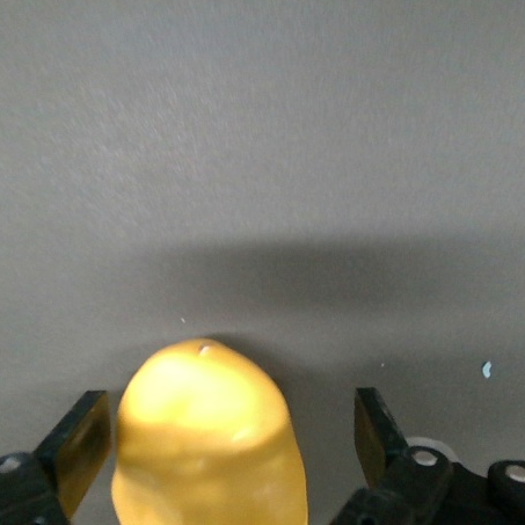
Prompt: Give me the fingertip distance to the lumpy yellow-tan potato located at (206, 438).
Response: Roughly 2.6 cm.

